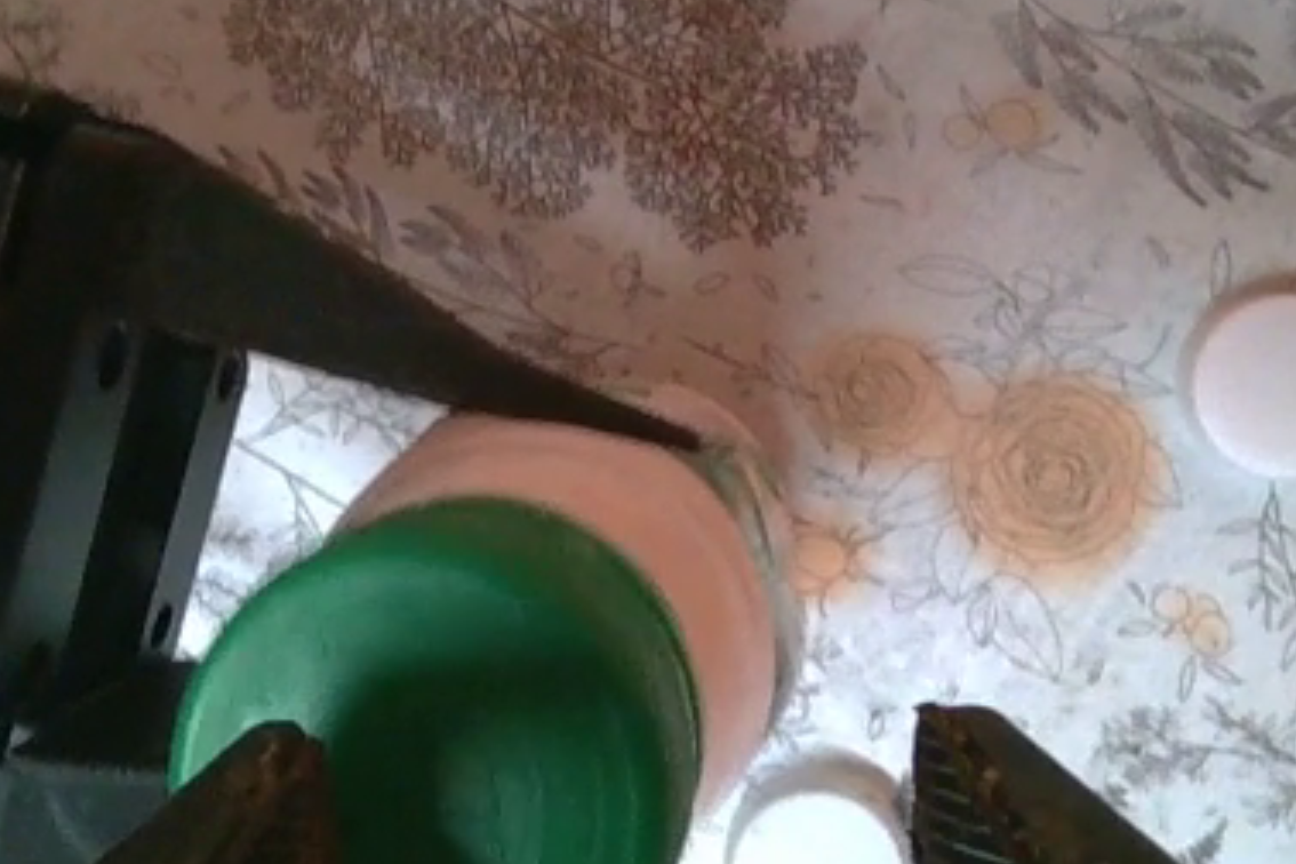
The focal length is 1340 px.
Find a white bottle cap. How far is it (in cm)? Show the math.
Location: (1287, 372)
Opposite edges: (1287, 293), (1287, 478)
Apparent size = 478 − 293 = 185 px
Actual size ≈ 3.9 cm
Distance = focal length × actual size ÷ apparent size = 1340 × 3.9 ÷ 185 = 28.2 cm
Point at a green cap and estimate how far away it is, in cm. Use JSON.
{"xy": [485, 666], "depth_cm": 9.8}
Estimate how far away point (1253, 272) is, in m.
0.29
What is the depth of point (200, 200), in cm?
15.9
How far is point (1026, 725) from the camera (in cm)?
28.9
